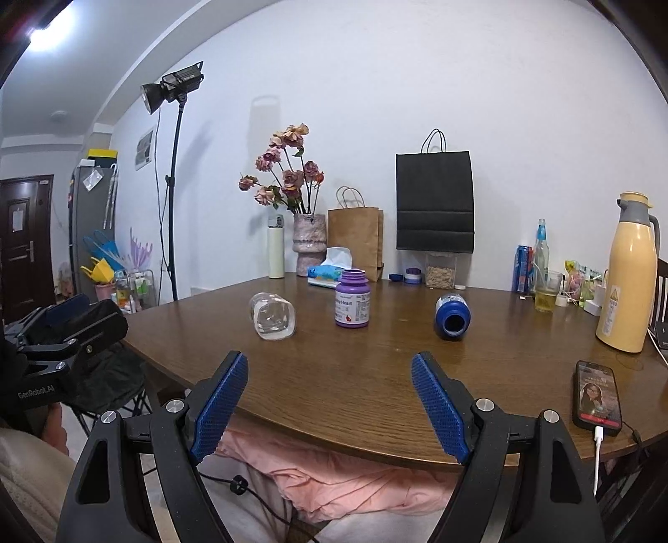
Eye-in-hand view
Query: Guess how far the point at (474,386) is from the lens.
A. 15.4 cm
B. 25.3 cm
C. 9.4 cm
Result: B.
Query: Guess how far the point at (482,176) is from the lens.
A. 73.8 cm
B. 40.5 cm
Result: A.
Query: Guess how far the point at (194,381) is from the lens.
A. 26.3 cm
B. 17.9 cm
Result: A.
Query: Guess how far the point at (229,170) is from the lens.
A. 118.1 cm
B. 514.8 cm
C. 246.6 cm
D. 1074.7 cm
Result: A.
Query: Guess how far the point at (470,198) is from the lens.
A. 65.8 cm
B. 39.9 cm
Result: A.
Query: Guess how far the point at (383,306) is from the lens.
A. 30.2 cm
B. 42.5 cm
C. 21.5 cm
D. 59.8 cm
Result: D.
